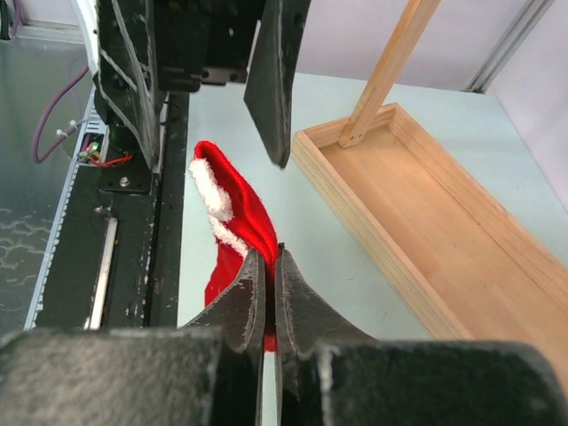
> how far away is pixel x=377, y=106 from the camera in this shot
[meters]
Its depth is about 0.642 m.
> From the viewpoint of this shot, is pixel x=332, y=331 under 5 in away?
Yep.
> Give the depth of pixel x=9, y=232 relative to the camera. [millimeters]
About 479 mm from the camera.
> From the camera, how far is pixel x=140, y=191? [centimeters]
About 55.1 cm from the camera.
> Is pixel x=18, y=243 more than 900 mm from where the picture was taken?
Nope.
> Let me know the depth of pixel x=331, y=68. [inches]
About 35.0 in from the camera.
